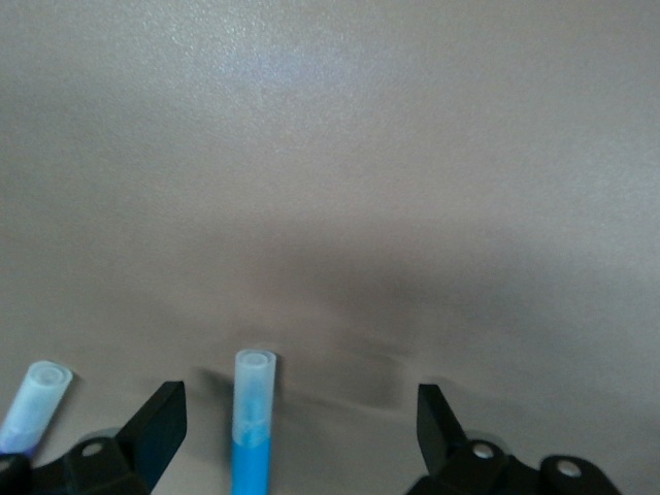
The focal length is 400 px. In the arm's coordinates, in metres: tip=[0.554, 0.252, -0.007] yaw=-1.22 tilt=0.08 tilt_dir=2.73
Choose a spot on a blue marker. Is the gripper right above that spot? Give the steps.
Blue marker: at (251, 423)
Spot straight below the gripper: (306, 394)
Error right in the picture ≈ -0.021 m
Error up in the picture ≈ -0.007 m
Picture right, in the arm's axes = (cos(yaw), sin(yaw)) = (cos(-1.22), sin(-1.22)) = (0.344, -0.939)
Picture up, in the arm's axes = (-sin(yaw), cos(yaw)) = (0.939, 0.344)
Move = error right × picture right + error up × picture up = -0.021 × (0.344, -0.939) + (-0.007) × (0.939, 0.344) = (-0.014, 0.017) m
Goal = tip + move = (0.554, 0.252) + (-0.014, 0.017) = (0.540, 0.269) m
Length of the move = √((-0.014)² + 0.017²) = 0.022 m
Lined up (within 0.02 m)? 0.022 ≥ 0.02, so no
